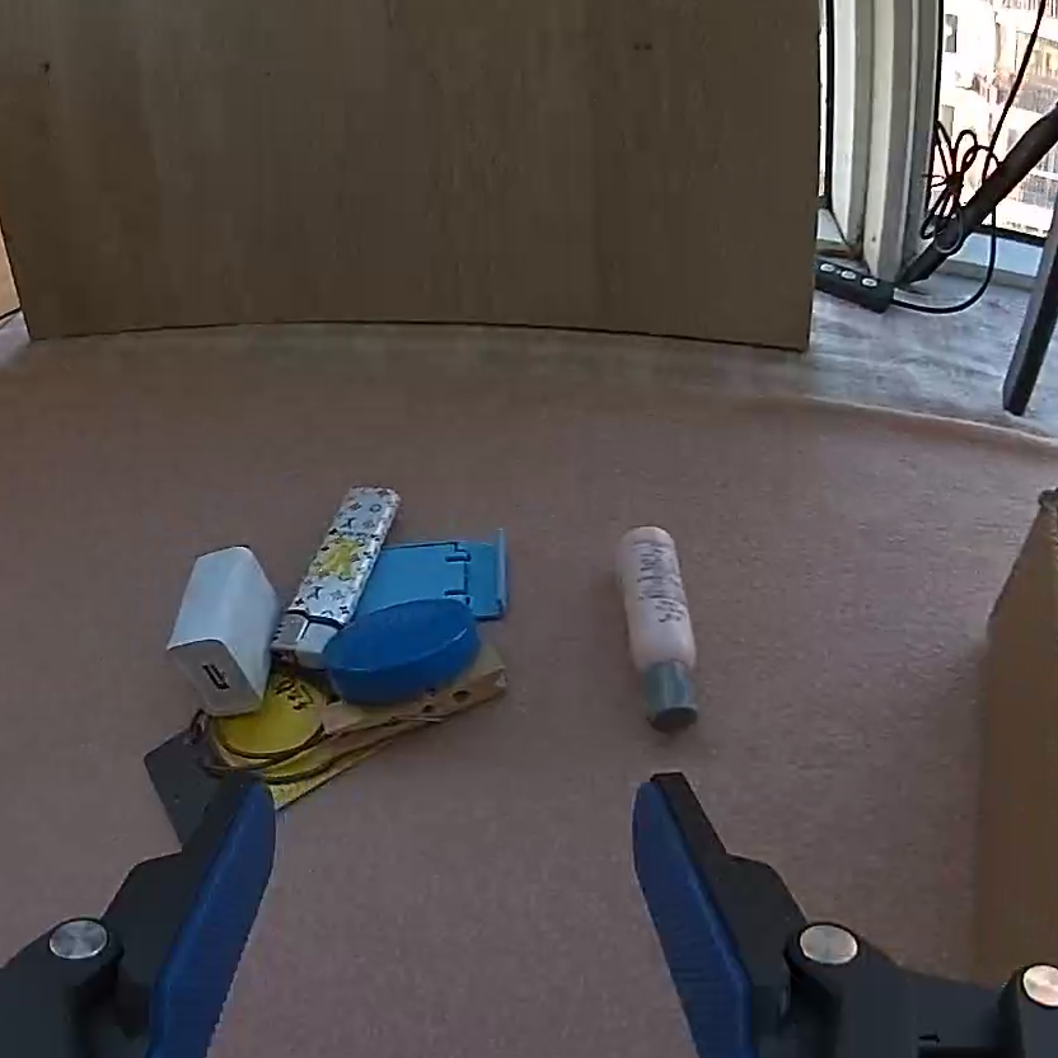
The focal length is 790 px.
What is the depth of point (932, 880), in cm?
18.0
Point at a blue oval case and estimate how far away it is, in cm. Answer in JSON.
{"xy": [403, 649], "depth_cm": 23.8}
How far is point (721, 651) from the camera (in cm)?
24.8
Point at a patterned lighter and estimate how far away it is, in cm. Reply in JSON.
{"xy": [349, 572], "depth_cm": 27.8}
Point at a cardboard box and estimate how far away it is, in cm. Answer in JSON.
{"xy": [1029, 672], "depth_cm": 17.4}
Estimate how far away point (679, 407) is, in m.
0.34
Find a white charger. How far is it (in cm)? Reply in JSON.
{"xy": [221, 630], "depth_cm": 23.8}
